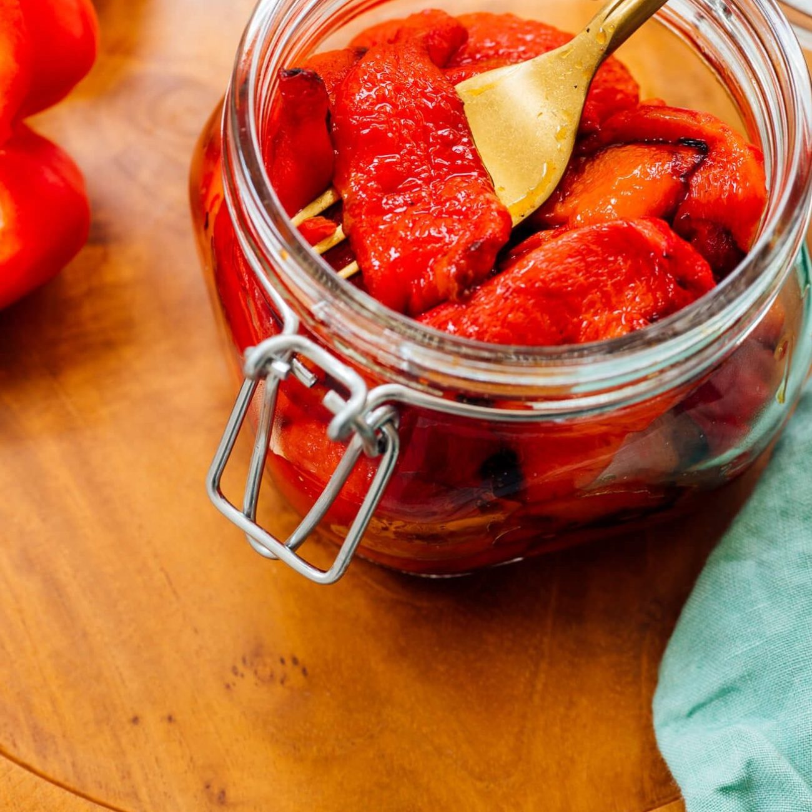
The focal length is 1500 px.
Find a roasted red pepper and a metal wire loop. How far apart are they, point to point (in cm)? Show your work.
Roasted red pepper: at (413, 175), depth ≈ 26.7 cm
Metal wire loop: at (343, 426), depth ≈ 22.8 cm
Offset in the image plane ≈ 4.6 cm
Depth offset = 26.7 − 22.8 = 3.9 cm
Total distance = √(offset in the image plane² + depth offset²) = √(4.6² + 3.9²) = 6.0 cm
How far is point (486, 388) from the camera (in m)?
0.242
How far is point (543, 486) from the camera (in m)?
0.266
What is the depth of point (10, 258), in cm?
31.0
